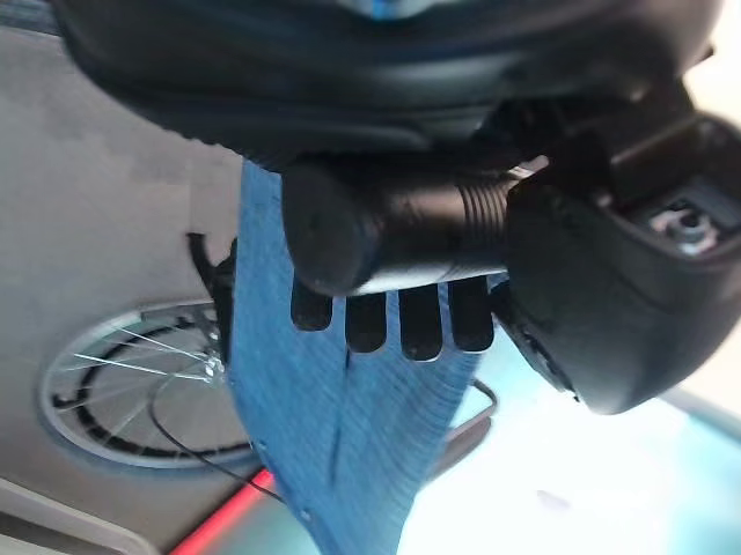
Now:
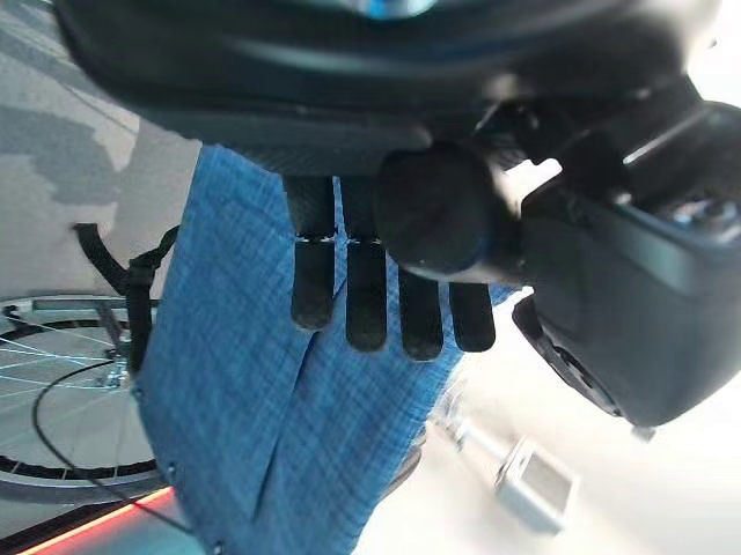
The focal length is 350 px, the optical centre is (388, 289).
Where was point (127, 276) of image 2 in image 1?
[214, 282]
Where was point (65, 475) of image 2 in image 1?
[179, 456]
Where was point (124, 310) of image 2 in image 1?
[213, 311]
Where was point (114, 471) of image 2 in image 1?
[217, 450]
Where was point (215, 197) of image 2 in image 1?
[260, 203]
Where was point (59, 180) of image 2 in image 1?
[146, 206]
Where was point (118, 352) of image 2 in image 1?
[213, 348]
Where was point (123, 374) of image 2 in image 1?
[219, 366]
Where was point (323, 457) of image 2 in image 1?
[375, 437]
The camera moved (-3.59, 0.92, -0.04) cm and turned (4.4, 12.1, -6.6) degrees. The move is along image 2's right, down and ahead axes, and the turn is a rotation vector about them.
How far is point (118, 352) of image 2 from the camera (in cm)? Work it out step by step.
Match in image 1: (213, 348)
Lens distortion: small
Corrected for the turn = (213, 348) rotated by (-4.4, -12.1, 6.6) degrees = (96, 358)
Disparity in x = 96 - 118 = -22 px
Pixels from centre = 96 - 388 = -292 px
Depth = (focal length × move right - pixels from centre × move ahead) / disparity = (350 × (-3.59) - (-292) × (-0.04)) / (-22) = (-1256.5 - 11.68) / (-22) = -1268.18 / (-22) = 57.6 cm
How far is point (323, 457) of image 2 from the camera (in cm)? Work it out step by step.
Match in image 1: (375, 437)
Lens distortion: small
Corrected for the turn = (375, 437) rotated by (-4.4, -12.1, 6.6) degrees = (277, 469)
Disparity in x = 277 - 323 = -46 px
Pixels from centre = 277 - 388 = -111 px
Depth = (focal length × move right - pixels from centre × move ahead) / disparity = (350 × (-3.59) - (-111) × (-0.04)) / (-46) = (-1256.5 - 4.44) / (-46) = -1260.94 / (-46) = 27.4 cm
